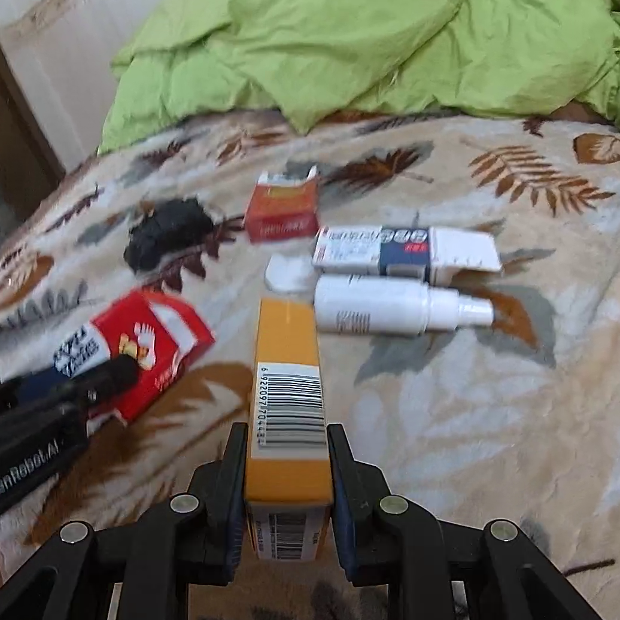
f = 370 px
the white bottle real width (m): 0.030
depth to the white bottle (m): 0.192
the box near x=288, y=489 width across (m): 0.023
